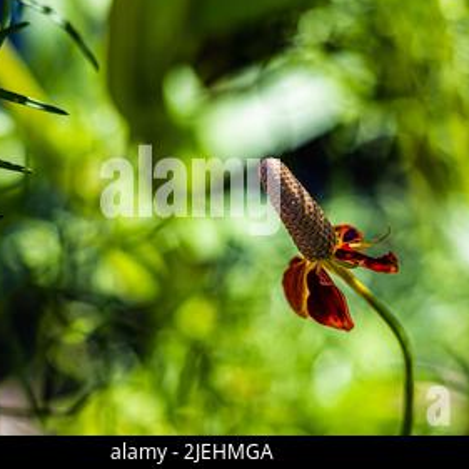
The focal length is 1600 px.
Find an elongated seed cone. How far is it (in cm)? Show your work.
Pixel: (297, 211)
Edge pixels: (264, 159), (327, 256)
Apparent size = sqrt((327 - 264)^2 + (256 - 159)^2) = 116 px
Real size: about 2.7 cm
Distance from the camera = focal length * real size / apparent size = 1600 * 2.7 / 116 = 37.2 cm
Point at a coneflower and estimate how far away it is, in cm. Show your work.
Pixel: (324, 261)
Edge pixels: (264, 161), (411, 424)
Apparent size = sqrt((411 - 264)^2 + (424 - 161)^2) = 301 px
Real size: about 7.2 cm
Distance from the camera = focal length * real size / apparent size = 1600 * 7.2 / 301 = 38.3 cm
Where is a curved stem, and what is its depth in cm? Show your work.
Pixel: (398, 336)
Edge pixels: (336, 264), (413, 426)
Apparent size = sqrt((413 - 336)^2 + (426 - 264)^2) = 179 px
Real size: about 4.2 cm
Distance from the camera = focal length * real size / apparent size = 1600 * 4.2 / 179 = 37.5 cm
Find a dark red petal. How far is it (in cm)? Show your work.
Pixel: (327, 301)
Edge pixels: (311, 272), (342, 329)
Apparent size = sqrt((342 - 311)^2 + (329 - 272)^2) = 65 px
Real size: about 1.6 cm
Distance from the camera = focal length * real size / apparent size = 1600 * 1.6 / 65 = 39.4 cm
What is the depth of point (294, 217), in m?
0.376
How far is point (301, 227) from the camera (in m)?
0.377
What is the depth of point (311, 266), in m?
0.389
